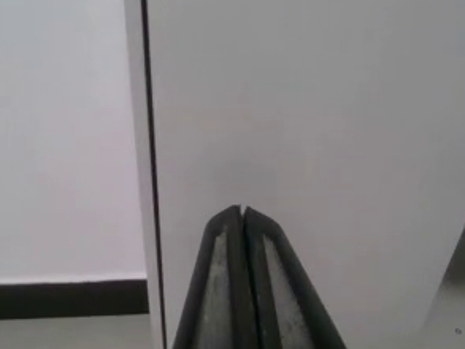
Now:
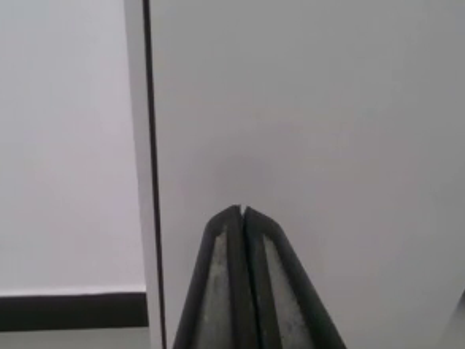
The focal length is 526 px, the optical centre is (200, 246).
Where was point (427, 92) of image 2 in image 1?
[406, 73]
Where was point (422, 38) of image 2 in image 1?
[399, 22]
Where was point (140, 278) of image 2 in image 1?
[141, 266]
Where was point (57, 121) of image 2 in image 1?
[59, 112]
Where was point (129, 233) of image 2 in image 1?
[129, 222]
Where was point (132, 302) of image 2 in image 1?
[133, 289]
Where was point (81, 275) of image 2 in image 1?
[83, 263]
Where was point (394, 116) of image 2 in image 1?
[375, 96]
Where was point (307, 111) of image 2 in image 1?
[294, 92]
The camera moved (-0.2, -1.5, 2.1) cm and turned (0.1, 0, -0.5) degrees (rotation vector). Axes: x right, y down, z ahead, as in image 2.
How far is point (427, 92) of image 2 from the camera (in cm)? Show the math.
In image 1: (406, 73)
Lens distortion: small
Without the rotation = (406, 73) rotated by (-0.1, 0, 0.5) degrees = (407, 76)
Shift in x = 407 - 427 = -20 px
Pixels from centre = 407 - 200 = 207 px
Depth = (focal length * move right - pixels from centre * move ahead) / shift = (526 * (-0.2) - 207 * 2.1) / (-20) = (-105.2 - 434.7) / (-20) = -539.9 / (-20) = 27.0 cm
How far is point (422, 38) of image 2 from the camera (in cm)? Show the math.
In image 1: (399, 22)
Lens distortion: small
Without the rotation = (399, 22) rotated by (-0.1, 0, 0.5) degrees = (401, 25)
Shift in x = 401 - 422 = -21 px
Pixels from centre = 401 - 200 = 201 px
Depth = (focal length * move right - pixels from centre * move ahead) / shift = (526 * (-0.2) - 201 * 2.1) / (-21) = (-105.2 - 422.1) / (-21) = -527.3 / (-21) = 25.1 cm
